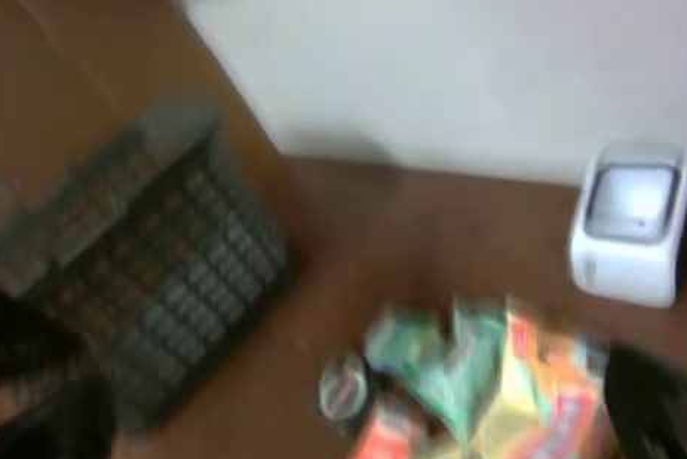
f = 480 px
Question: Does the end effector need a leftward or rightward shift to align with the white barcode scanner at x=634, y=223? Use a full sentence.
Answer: Measured against the claw, the white barcode scanner at x=634, y=223 lies right.

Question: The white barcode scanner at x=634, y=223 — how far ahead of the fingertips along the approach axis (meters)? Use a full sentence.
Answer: Along where the gripper points, the separation between its tips and the white barcode scanner at x=634, y=223 is 0.332 metres.

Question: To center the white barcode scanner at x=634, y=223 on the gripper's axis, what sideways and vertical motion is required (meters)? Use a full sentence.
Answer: The alignment correction needed for the white barcode scanner at x=634, y=223 in the gripper's frame is 0.267 metres right and 0.118 metres down.

